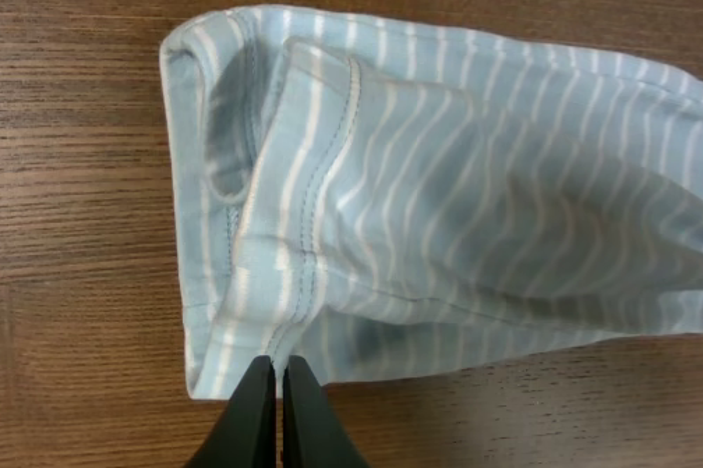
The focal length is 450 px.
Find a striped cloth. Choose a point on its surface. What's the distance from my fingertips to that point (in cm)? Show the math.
Where the fingertips would meet: pixel (280, 378), depth ≈ 9.5 cm
Striped cloth: pixel (452, 184), depth ≈ 15.3 cm
Forward = object depth − fingertip depth = 15.3 − 9.5 = 5.8 cm
Right of the fingertips ≈ 5.8 cm
Down from the fingertips ≈ -4.5 cm
Total distance = √(forward² + right² + down²) = √(5.8² + 5.8² + (-4.5)²) = 9.4 cm
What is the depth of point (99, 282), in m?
0.149
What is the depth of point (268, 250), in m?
0.124
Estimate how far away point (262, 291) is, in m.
0.124
